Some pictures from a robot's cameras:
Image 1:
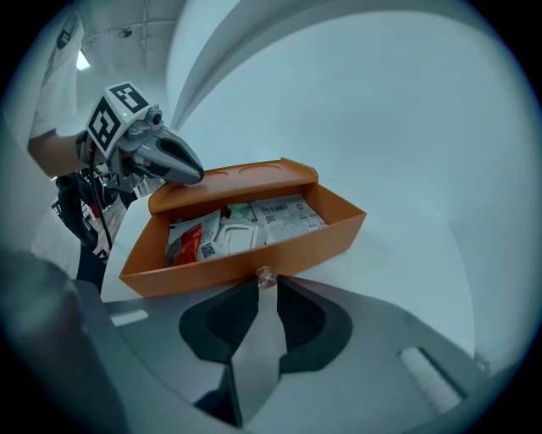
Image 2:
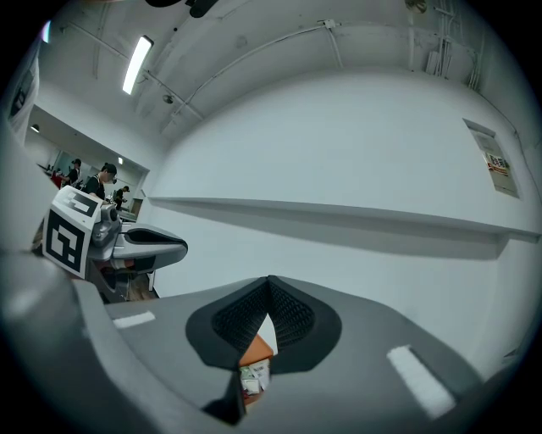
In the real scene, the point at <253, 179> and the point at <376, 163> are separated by 63.3 cm, point to point.
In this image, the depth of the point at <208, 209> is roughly 113.4 cm.
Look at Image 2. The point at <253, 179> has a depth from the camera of 73.5 cm.
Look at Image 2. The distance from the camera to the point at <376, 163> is 44.0 cm.
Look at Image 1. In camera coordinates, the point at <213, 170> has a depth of 24.4 cm.
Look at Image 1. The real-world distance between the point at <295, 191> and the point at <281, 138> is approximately 36.5 cm.
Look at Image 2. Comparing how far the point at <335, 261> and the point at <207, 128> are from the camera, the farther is the point at <207, 128>.
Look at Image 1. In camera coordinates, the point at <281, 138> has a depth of 48.6 cm.
